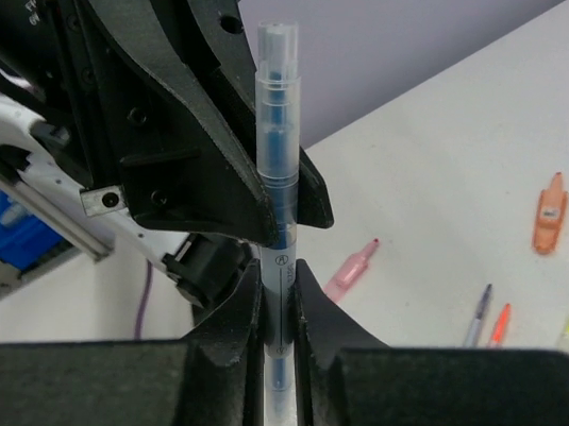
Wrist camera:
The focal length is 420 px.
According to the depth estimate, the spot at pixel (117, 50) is 0.121 m from the camera.
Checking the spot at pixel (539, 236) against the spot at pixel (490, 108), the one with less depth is the spot at pixel (539, 236).
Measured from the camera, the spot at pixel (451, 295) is 0.462 m away.
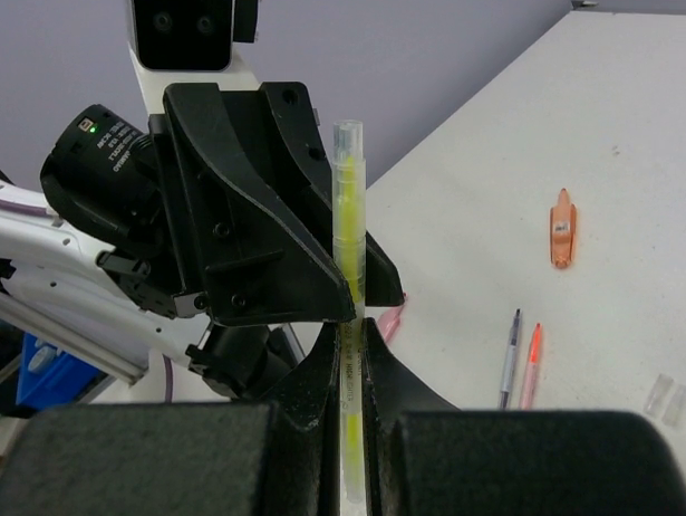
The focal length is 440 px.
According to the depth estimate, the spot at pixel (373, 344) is 0.121 m from the camera.
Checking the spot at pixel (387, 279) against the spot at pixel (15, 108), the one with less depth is the spot at pixel (387, 279).
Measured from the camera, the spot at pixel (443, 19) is 0.716 m away.
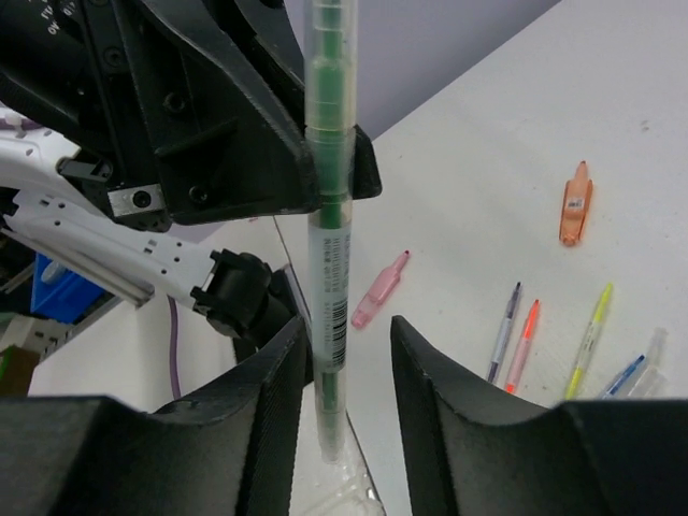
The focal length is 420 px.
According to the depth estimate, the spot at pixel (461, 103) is 0.651 m from the camera.
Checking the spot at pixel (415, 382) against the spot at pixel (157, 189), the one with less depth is the spot at pixel (415, 382).
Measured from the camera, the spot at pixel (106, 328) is 0.801 m away.
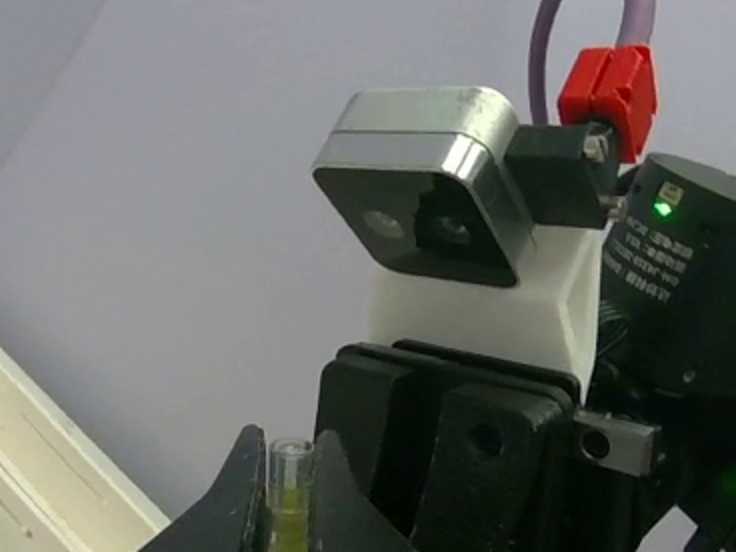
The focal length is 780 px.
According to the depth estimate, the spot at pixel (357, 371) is 0.180 m from the camera.
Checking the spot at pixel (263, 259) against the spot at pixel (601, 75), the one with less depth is the spot at pixel (601, 75).
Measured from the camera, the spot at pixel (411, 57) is 0.773 m away.
